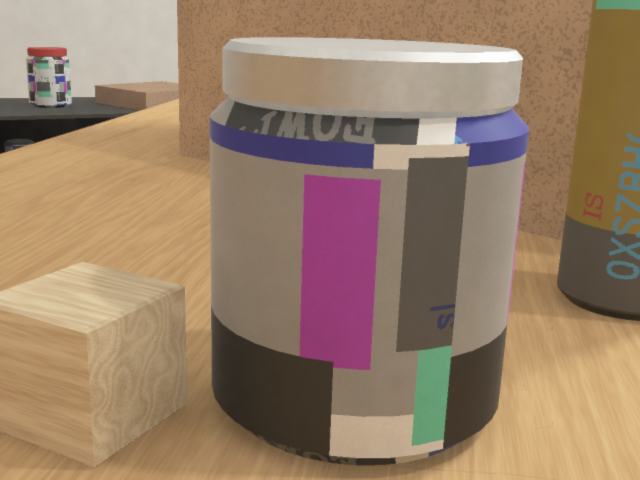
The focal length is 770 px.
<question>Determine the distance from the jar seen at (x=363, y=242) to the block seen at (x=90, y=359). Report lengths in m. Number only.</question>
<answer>0.073</answer>
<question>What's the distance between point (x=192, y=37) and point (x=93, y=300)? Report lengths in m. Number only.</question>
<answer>0.413</answer>
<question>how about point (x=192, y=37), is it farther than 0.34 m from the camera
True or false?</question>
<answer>True.</answer>
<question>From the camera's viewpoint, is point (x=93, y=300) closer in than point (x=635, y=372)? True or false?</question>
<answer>True.</answer>
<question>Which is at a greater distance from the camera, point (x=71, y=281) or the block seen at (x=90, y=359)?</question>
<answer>point (x=71, y=281)</answer>
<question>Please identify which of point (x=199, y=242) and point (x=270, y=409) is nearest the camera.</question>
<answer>point (x=270, y=409)</answer>
